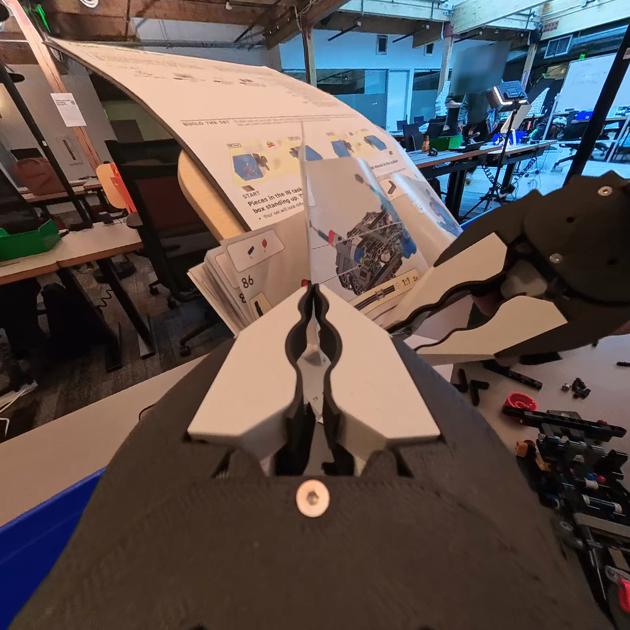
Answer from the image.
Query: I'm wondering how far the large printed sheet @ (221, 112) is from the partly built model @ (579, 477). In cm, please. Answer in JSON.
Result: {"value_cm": 46}
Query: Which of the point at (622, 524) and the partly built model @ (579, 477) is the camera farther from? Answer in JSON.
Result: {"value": "partly built model @ (579, 477)"}
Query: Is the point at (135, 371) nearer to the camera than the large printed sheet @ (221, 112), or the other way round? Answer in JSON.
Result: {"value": "large printed sheet @ (221, 112)"}
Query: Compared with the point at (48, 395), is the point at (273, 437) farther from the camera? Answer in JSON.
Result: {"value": false}
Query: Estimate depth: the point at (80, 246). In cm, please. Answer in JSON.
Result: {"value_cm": 130}
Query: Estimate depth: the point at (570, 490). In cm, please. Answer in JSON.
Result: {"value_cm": 22}
